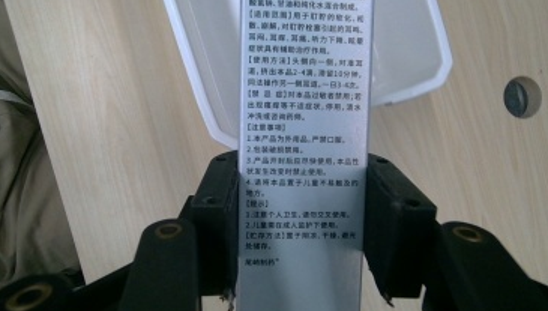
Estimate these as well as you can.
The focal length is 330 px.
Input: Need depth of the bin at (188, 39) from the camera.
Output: 206 mm
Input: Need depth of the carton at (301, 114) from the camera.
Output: 90 mm
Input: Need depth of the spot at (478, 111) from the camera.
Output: 378 mm
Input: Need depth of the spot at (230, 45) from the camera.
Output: 334 mm
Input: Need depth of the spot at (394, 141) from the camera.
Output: 366 mm
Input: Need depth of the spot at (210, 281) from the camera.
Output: 76 mm
